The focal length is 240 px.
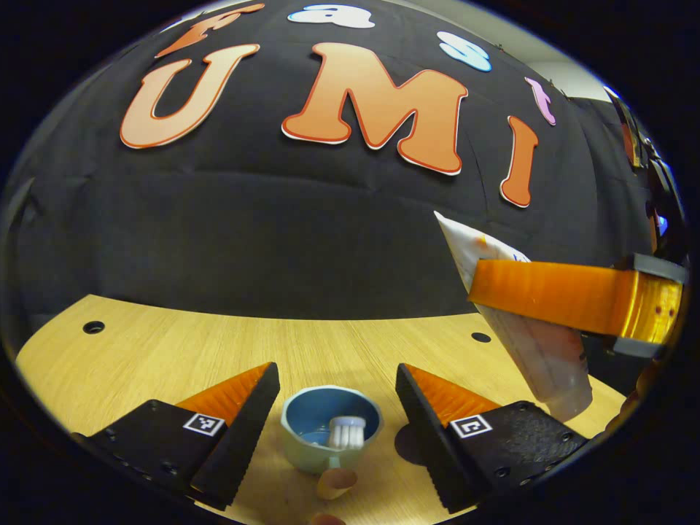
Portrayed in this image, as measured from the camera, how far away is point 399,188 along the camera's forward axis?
0.45m

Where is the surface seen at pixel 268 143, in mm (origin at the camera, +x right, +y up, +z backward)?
(-143, 247, -353)

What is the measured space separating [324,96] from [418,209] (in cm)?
33.2

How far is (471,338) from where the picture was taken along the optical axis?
522mm

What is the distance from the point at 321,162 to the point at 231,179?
16.9cm

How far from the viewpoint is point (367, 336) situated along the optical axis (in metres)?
0.48

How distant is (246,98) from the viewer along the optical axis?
0.30 metres

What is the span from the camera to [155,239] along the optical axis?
13.75 inches

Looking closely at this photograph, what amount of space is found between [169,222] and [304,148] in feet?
1.01

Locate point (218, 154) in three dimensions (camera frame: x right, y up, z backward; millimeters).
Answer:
(-236, 227, -335)

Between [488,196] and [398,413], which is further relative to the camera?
[488,196]

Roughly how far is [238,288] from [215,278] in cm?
5.4

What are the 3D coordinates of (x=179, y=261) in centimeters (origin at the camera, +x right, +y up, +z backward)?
(-34.3, 0.4, -38.1)

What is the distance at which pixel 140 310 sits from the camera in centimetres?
35.5

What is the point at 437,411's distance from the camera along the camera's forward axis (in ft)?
0.27

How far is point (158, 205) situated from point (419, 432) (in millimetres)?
527

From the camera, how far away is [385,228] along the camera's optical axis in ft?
1.56

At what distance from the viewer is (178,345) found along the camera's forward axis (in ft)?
0.99

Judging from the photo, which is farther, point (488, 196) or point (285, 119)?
point (488, 196)

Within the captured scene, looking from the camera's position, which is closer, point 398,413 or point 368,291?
point 398,413

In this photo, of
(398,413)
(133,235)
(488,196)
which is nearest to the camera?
(398,413)

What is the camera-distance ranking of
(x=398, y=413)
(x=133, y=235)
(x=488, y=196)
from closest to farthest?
(x=398, y=413)
(x=133, y=235)
(x=488, y=196)

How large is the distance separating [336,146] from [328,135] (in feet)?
0.09
